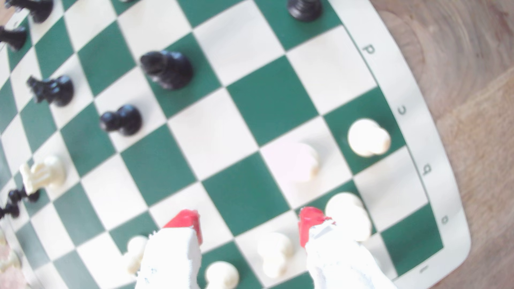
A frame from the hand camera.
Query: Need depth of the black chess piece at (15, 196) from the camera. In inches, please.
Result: 6.0 inches
